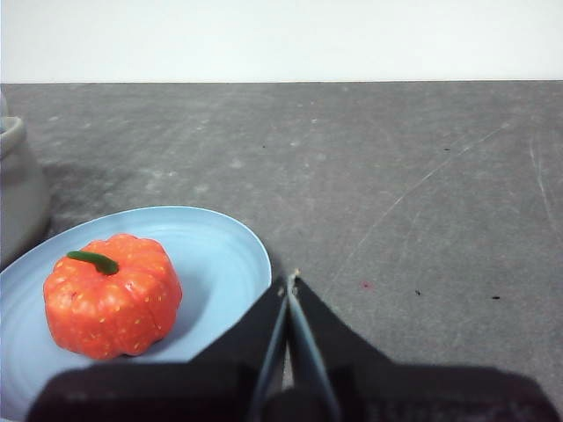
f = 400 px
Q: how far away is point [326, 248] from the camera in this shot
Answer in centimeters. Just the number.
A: 33.0
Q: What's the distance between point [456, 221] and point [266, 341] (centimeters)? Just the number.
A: 30.5
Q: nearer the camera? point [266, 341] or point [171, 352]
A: point [266, 341]
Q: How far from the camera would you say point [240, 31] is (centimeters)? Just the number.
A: 70.1
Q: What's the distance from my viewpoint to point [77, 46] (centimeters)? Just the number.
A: 75.9
